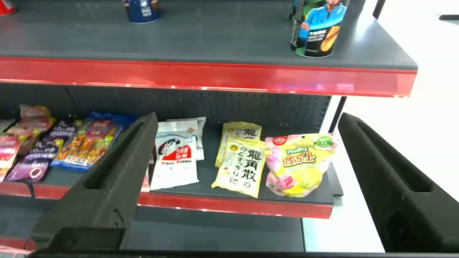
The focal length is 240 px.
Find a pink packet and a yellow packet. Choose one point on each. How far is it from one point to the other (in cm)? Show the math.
Pink packet: pixel (297, 165), depth ≈ 58.2 cm
Yellow packet: pixel (242, 159), depth ≈ 70.8 cm
Gap across the image ≈ 12.9 cm
Depth gap = 70.8 − 58.2 = 12.6 cm
Total distance = √(gap across the image² + depth gap²) = √(12.9² + 12.6²) = 18.0 cm
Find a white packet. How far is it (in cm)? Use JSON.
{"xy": [176, 155], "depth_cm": 70.3}
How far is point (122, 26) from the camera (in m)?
0.460
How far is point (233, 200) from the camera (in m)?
0.651
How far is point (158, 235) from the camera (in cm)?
97.0
